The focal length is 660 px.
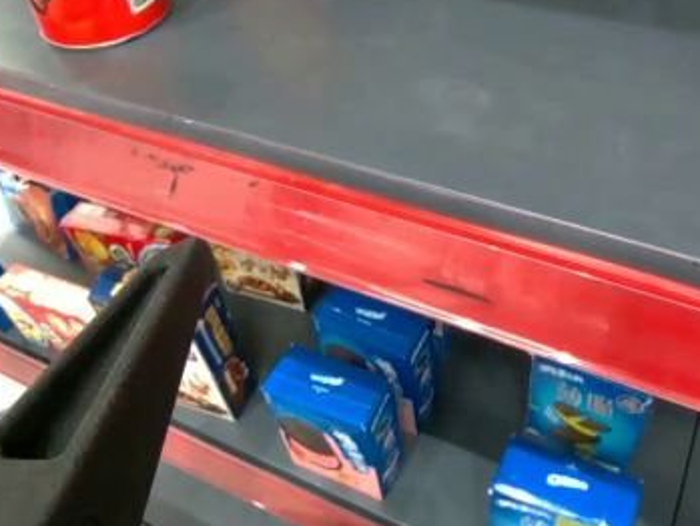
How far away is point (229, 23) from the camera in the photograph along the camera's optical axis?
35.2cm

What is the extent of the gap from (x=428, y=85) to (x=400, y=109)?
0.79 inches

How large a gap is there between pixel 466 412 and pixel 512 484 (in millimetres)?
175

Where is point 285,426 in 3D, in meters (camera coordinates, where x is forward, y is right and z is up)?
(0.573, -0.055, -0.142)

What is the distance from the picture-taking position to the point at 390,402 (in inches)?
21.32

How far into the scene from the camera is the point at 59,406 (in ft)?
0.289

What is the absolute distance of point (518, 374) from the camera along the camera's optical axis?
2.125 feet

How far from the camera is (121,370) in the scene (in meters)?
0.090

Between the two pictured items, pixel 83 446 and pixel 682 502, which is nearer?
pixel 83 446

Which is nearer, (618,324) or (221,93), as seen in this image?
(618,324)

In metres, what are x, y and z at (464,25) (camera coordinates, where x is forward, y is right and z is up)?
(0.321, 0.056, 0.116)

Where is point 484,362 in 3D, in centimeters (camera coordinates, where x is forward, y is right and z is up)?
(66.3, 13.7, -10.2)

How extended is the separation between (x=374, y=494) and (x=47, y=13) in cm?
44.5

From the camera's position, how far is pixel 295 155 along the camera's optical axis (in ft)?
0.899

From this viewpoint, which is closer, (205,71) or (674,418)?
(205,71)

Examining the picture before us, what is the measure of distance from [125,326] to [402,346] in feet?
1.490

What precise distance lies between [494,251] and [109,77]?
0.691 feet

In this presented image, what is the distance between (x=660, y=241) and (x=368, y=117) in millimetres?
131

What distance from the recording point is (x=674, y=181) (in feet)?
0.759

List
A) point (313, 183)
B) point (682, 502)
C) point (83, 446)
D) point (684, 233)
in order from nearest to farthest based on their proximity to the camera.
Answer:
1. point (83, 446)
2. point (684, 233)
3. point (313, 183)
4. point (682, 502)

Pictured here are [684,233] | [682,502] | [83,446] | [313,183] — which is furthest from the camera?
[682,502]

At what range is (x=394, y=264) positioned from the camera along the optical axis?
25.8 cm

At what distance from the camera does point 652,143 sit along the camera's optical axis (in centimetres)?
24.6
